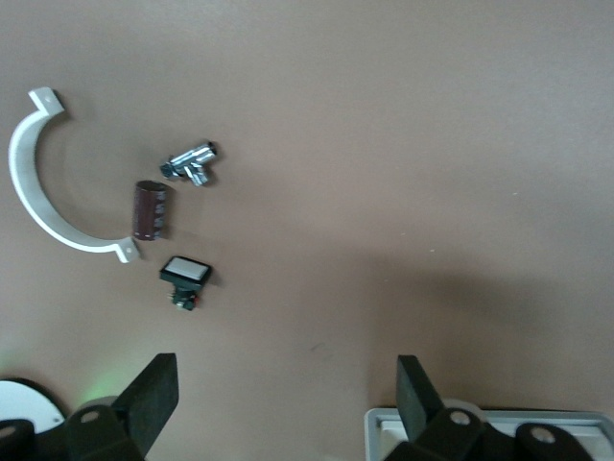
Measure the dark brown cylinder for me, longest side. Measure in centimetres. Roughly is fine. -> 7 centimeters
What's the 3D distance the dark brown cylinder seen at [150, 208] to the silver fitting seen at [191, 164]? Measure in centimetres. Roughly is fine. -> 7 centimeters
